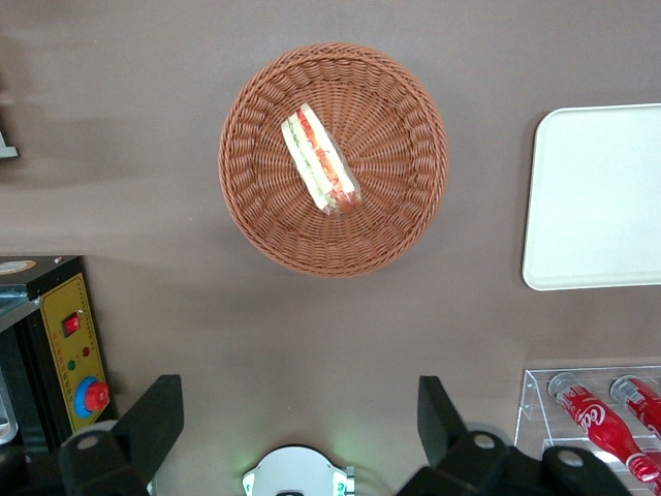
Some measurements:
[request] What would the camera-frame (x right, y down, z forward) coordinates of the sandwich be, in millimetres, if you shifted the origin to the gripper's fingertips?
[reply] (-4, -160, 303)
